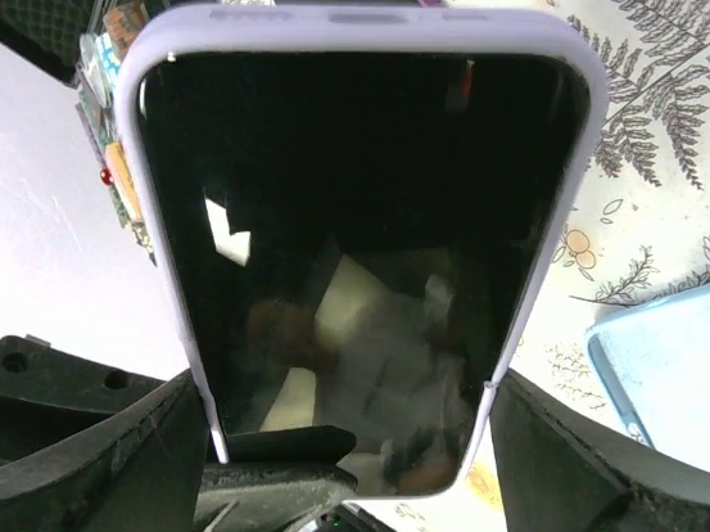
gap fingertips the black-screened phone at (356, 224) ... 2.4 in
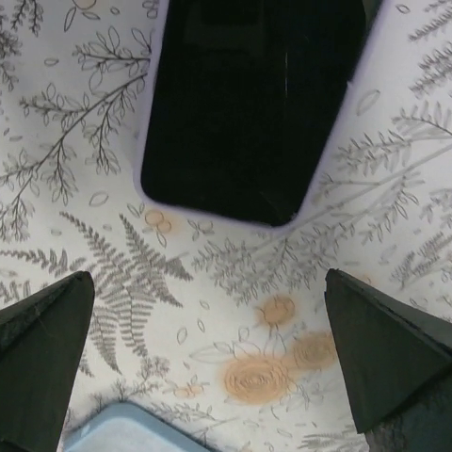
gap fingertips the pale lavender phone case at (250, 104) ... 2.7 in
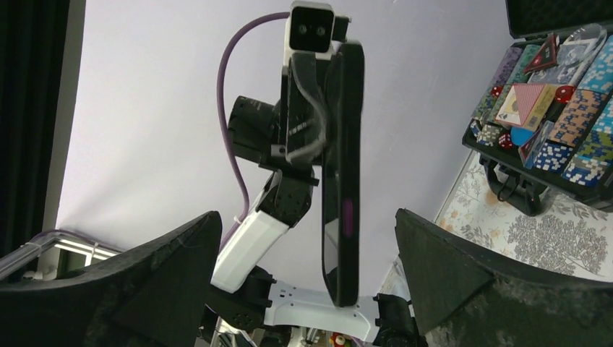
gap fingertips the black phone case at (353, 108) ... 2.4 in
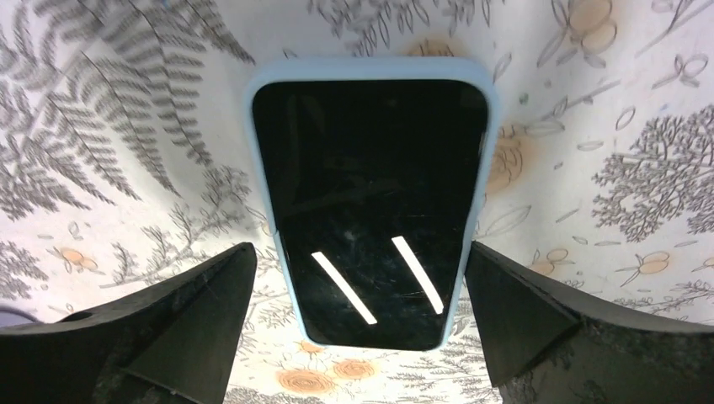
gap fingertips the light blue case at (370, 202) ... 1.2 in
